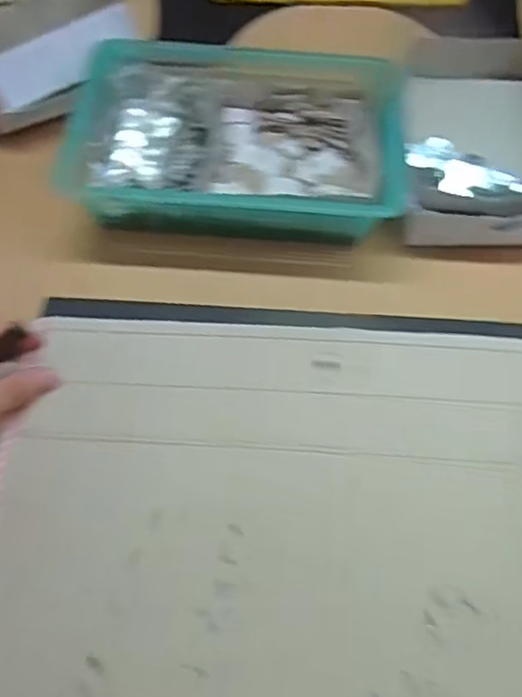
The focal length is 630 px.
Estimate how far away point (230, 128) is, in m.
0.47
